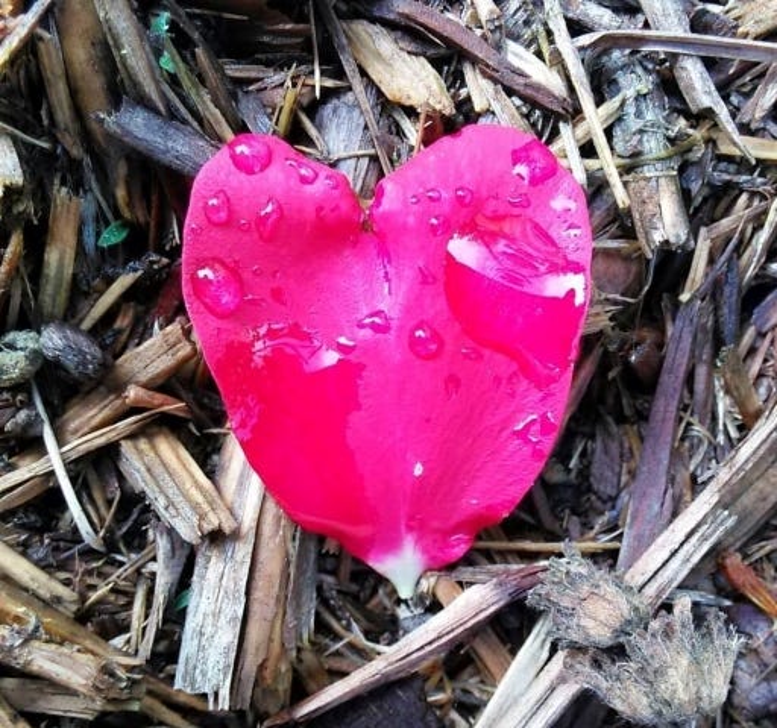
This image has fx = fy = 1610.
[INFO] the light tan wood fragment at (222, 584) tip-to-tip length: 2.9 centimetres
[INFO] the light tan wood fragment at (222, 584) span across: 0.6 centimetres
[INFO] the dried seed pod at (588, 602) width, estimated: 1.2 centimetres
